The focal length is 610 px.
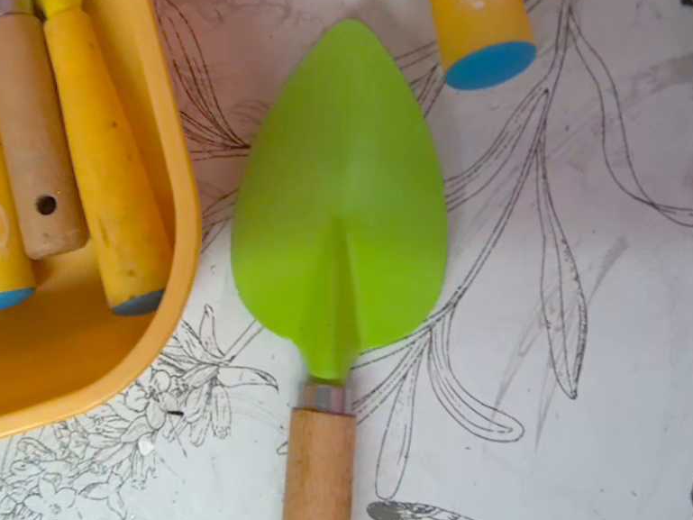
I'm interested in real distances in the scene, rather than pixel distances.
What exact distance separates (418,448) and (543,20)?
0.142 meters

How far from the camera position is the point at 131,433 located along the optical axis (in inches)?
8.61

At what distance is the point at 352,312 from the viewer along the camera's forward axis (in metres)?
0.216

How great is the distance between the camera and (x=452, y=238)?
0.221 meters

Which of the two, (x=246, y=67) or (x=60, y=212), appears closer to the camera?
(x=60, y=212)

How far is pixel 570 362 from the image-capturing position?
224mm

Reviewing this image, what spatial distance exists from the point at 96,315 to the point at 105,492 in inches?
2.49

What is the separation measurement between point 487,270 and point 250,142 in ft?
0.301

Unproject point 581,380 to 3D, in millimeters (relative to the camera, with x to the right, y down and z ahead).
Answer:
(74, 36, 224)

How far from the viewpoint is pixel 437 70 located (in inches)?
8.62

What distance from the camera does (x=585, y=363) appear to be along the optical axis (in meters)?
0.224

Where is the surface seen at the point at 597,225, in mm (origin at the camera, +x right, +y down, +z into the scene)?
(79, -11, 223)

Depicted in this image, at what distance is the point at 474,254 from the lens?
0.727ft

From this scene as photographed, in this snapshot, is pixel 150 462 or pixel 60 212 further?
pixel 150 462

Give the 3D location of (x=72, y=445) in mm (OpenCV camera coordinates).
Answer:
(-104, 66, 218)

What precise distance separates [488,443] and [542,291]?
51mm

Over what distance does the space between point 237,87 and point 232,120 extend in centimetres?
1.1

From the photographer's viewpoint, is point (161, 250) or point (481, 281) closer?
point (161, 250)

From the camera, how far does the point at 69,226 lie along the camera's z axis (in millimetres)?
192

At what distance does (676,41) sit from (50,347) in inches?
9.17

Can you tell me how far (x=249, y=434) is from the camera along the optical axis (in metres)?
0.221
